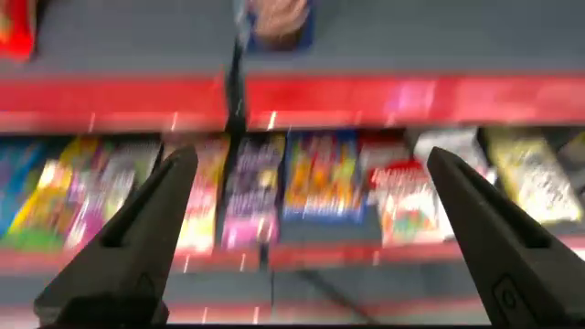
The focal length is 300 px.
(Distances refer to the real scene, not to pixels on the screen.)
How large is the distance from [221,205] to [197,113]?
0.390 metres

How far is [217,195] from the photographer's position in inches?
23.84

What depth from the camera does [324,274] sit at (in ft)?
3.127

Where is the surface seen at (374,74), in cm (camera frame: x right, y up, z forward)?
(6.3, 7.6, 23.5)

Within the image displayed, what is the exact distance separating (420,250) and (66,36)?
63.8 cm

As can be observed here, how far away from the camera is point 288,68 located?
9.23 inches

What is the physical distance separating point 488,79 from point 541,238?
0.205 meters

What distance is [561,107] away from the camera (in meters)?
0.256

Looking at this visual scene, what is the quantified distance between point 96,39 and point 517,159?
807 mm

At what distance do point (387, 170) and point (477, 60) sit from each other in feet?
1.339

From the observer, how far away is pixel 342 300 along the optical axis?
925 mm

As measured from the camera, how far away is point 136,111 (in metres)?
0.248

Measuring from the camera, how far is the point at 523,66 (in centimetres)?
24.1

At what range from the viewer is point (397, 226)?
60.1cm

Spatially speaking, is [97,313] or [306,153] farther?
[306,153]

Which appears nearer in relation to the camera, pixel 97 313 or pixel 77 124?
pixel 97 313

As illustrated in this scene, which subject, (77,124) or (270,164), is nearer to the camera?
(77,124)

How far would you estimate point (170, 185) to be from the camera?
9.9cm

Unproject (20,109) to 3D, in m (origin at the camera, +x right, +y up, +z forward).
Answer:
(-0.232, 0.052, 0.248)

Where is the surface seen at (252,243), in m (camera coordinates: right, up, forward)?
(-0.079, -0.139, 0.570)

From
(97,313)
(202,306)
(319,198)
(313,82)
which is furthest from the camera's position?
(202,306)

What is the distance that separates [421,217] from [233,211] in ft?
1.252

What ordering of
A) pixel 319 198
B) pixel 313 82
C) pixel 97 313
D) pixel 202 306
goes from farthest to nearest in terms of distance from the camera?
pixel 202 306 → pixel 319 198 → pixel 313 82 → pixel 97 313
